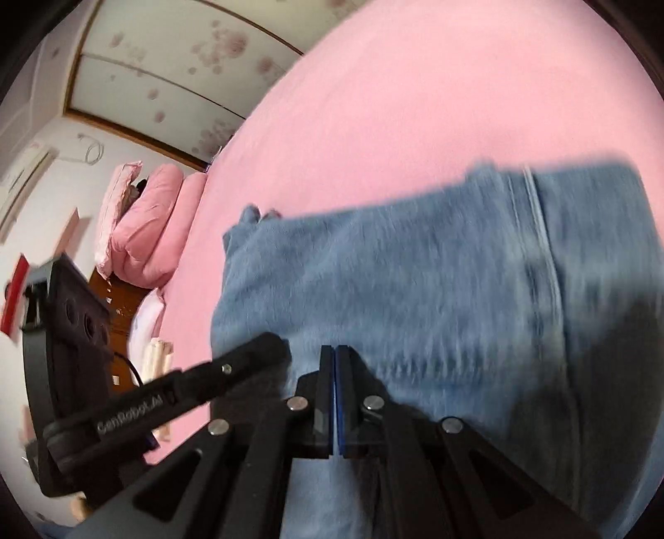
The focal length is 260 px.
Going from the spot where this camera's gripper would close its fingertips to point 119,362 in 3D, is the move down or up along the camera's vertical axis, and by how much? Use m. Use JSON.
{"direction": "down", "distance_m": 0.345}

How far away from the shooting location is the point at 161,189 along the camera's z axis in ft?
3.15

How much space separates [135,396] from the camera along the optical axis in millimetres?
99

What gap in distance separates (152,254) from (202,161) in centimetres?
127.2

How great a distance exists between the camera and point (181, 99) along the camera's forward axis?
1.21 meters

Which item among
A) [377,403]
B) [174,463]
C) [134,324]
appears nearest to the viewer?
[174,463]

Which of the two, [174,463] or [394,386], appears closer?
[174,463]

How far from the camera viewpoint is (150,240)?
0.91 m

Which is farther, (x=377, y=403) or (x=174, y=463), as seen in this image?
(x=377, y=403)

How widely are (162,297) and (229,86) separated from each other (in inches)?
55.24

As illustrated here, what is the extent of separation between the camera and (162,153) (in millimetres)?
1541

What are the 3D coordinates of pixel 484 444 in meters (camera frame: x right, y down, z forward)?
(0.044, 0.046, 0.054)

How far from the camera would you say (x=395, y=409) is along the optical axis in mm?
74

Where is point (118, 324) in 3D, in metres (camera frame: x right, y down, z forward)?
(-1.114, 0.203, 0.975)

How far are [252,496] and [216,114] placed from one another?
2040mm

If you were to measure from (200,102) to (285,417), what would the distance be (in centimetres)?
201.7

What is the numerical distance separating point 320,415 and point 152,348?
65.8cm

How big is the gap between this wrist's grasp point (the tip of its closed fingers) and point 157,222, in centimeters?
116.5

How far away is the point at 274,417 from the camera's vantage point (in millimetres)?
70

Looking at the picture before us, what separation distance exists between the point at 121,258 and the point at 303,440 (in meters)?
1.31

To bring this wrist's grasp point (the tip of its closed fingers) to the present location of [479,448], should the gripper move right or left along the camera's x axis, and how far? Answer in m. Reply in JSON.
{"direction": "right", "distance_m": 0.041}

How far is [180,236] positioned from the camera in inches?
38.53

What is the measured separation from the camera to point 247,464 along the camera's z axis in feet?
0.16

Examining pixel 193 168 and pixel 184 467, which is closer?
pixel 184 467

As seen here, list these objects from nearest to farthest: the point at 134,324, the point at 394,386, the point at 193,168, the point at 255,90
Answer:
the point at 394,386 → the point at 134,324 → the point at 255,90 → the point at 193,168

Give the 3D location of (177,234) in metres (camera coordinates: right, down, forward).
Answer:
(-0.690, -0.230, 0.975)

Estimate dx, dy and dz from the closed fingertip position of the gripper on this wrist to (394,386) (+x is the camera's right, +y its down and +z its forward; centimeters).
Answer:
(2.5, 0.7, -2.7)
